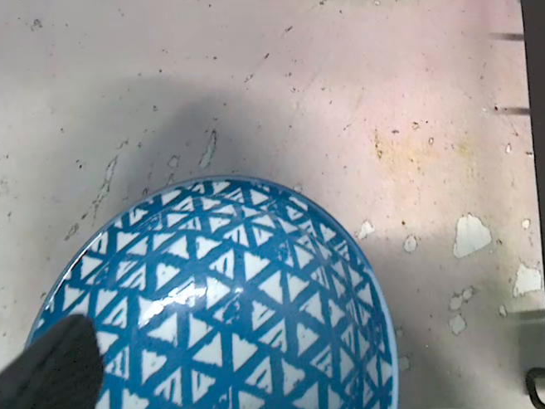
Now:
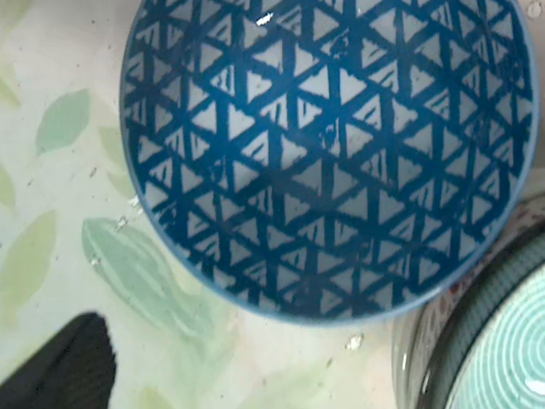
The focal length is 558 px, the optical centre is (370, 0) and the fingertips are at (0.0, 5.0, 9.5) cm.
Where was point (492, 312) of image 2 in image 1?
out of view
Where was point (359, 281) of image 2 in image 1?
out of view
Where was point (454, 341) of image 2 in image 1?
out of view
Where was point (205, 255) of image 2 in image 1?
out of view
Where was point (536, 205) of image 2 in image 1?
out of view
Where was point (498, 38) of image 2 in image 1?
[362, 303]
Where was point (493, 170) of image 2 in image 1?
out of view
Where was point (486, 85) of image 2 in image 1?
[358, 345]
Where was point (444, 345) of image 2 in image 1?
out of view
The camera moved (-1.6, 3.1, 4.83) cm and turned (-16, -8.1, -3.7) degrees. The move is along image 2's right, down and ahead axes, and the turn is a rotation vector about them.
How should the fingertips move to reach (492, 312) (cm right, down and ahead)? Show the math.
In image 1: out of view, so can't triangulate
Depth: about 14.1 cm
Right of the camera: about 3.1 cm
Down from the camera: about 7.3 cm
From the fingertips = (right, down, depth) - fingertips = (3.1, 7.3, 14.1) - (0.0, 5.0, 9.5) = (3.1, 2.3, 4.6) cm
Between the fingers? no
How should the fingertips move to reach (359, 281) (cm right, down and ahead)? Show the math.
In image 1: out of view, so can't triangulate
Depth: about 15.9 cm
Right of the camera: about -0.3 cm
Down from the camera: about 7.5 cm
From the fingertips = (right, down, depth) - fingertips = (-0.3, 7.5, 15.9) - (0.0, 5.0, 9.5) = (-0.3, 2.5, 6.4) cm
Between the fingers? no
